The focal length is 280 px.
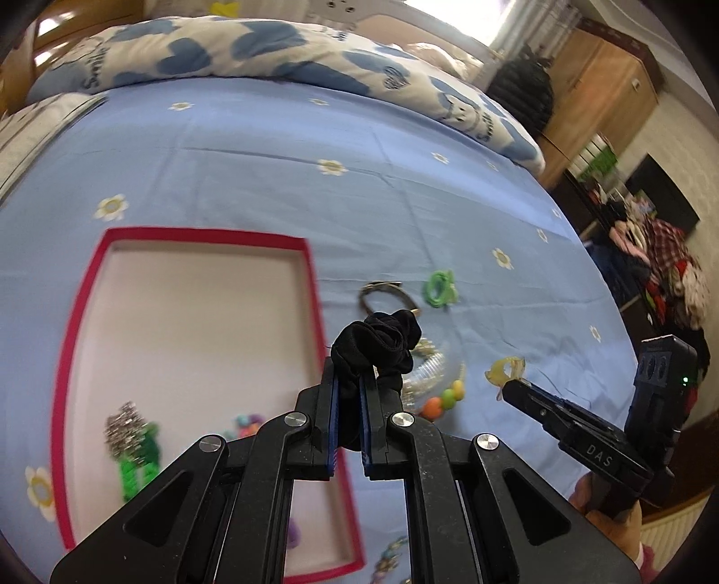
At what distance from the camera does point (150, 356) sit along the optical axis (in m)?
0.173

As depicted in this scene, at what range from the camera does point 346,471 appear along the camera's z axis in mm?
155

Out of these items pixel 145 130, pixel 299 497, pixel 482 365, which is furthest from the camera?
pixel 145 130

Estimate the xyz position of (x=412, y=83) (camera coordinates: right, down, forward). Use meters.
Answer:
(0.202, -0.655, 0.654)

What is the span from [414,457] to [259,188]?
33.6 cm

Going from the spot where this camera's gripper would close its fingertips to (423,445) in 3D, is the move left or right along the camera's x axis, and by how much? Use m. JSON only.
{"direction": "right", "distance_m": 0.021}

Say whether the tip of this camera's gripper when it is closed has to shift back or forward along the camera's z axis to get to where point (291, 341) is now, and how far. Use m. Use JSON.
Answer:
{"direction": "forward", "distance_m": 0.097}

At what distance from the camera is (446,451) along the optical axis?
2.56 inches

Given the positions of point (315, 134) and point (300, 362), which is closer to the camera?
point (300, 362)

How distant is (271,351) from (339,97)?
69.5cm

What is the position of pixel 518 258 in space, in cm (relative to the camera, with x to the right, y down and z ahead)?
(33.2, -7.2, 45.9)

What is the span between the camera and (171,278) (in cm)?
21.6

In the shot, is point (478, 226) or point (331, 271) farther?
point (478, 226)

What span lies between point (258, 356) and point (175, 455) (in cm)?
10.4

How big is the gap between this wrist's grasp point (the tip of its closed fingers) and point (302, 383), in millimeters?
92

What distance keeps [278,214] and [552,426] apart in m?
0.335

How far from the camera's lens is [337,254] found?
302 millimetres

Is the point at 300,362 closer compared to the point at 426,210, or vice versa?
the point at 300,362

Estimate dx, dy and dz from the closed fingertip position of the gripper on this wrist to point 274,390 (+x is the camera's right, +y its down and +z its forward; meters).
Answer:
(-0.055, 0.037, 0.067)

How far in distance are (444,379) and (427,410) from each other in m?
0.039

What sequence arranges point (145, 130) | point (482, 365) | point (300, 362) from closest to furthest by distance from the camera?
1. point (300, 362)
2. point (482, 365)
3. point (145, 130)

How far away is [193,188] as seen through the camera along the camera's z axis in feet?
0.926

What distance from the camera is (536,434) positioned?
246 millimetres

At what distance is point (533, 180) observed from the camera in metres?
0.897

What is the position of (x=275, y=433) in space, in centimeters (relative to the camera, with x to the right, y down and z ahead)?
(-2.1, 4.0, 7.2)

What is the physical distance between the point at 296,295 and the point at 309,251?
4.3 cm

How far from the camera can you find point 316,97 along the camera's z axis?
56.6cm
